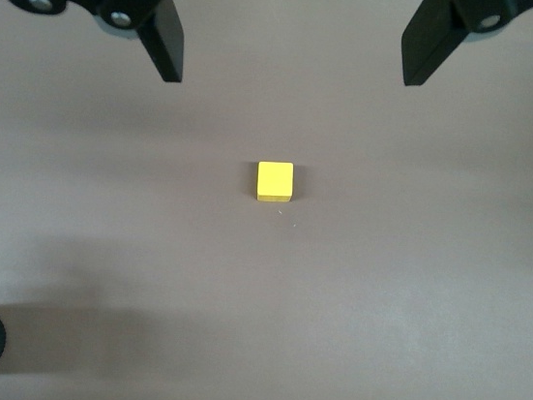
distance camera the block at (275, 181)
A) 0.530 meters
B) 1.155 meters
A) 0.530 meters
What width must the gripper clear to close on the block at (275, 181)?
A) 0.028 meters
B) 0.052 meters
B) 0.052 meters
